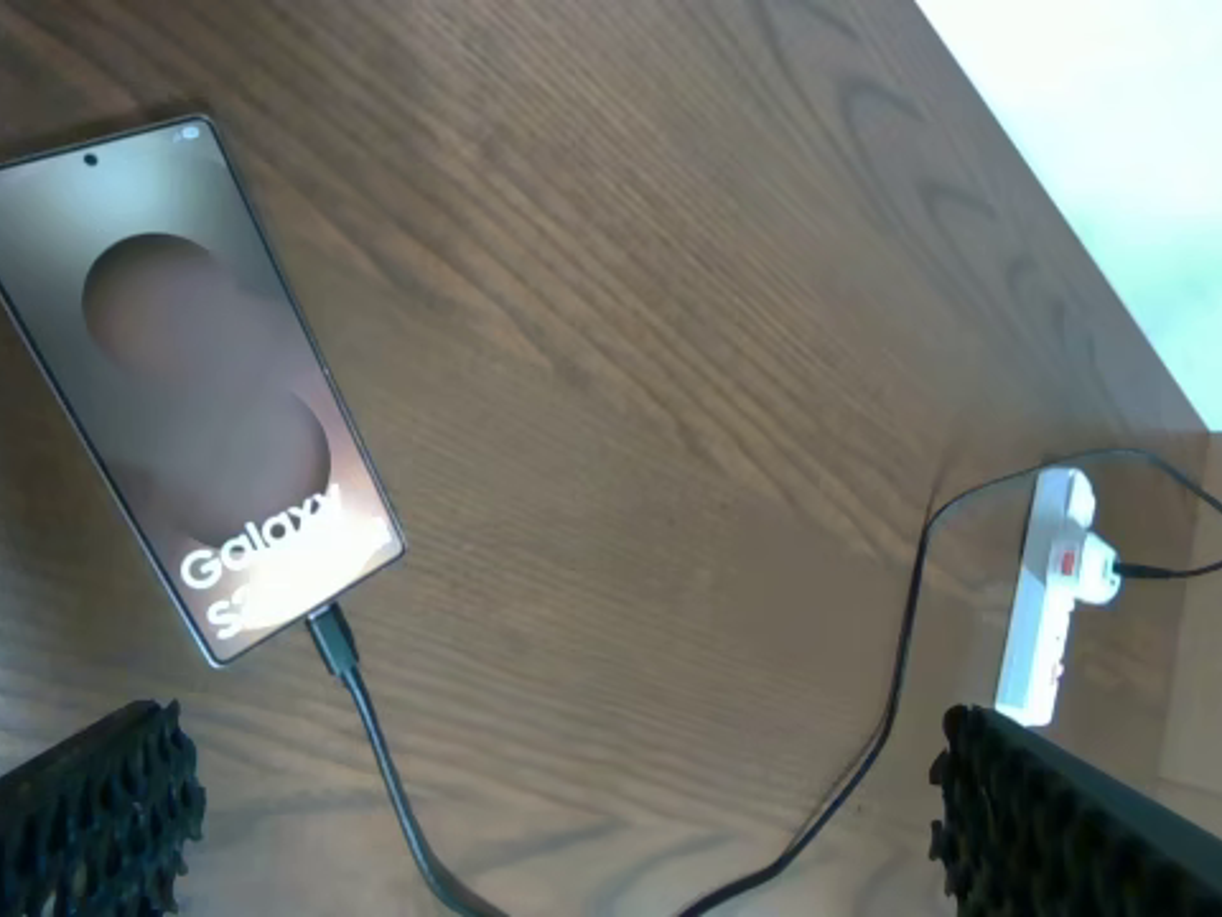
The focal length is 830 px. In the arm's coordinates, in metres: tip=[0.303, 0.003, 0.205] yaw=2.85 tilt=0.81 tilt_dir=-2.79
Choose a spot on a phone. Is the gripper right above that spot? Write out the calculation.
Phone: at (108, 225)
Spot straight below the gripper: (147, 565)
Gap right in the image ~ -0.013 m
Gap up in the image ~ 0.102 m
Image right, in the arm's axes = (cos(yaw), sin(yaw)) = (cos(2.85), sin(2.85)) = (-0.958, 0.287)
Image up, in the arm's axes = (-sin(yaw), cos(yaw)) = (-0.287, -0.958)
Move = gap right * image right + gap up * image up = -0.013 * (-0.958, 0.287) + 0.102 * (-0.287, -0.958) = (-0.017, -0.101) m
Target = tip + move = (0.303, 0.003) + (-0.017, -0.101) = (0.286, -0.098) m
Distance to move = sqrt((-0.017)**2 + (-0.101)**2) = 0.102 m
Lined up (within 0.02 m)? 0.102 >= 0.02, so no
